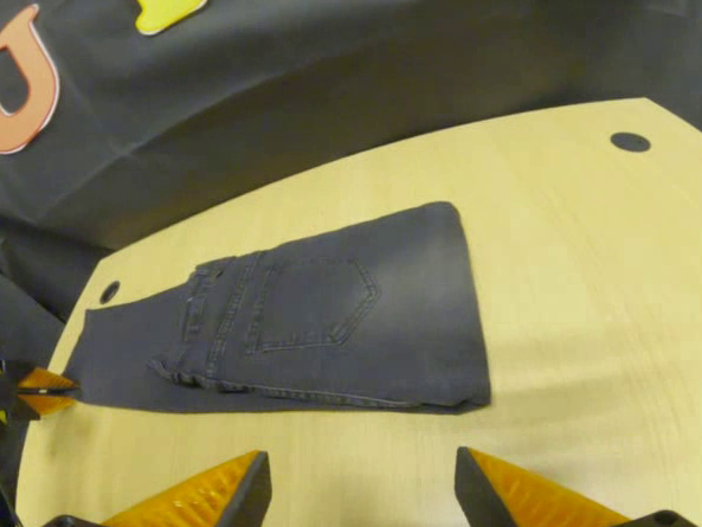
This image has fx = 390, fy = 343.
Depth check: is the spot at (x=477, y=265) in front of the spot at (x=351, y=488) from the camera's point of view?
No.

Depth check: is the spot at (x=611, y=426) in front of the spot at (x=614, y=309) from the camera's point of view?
Yes.

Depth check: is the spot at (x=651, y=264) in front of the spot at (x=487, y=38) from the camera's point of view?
Yes.

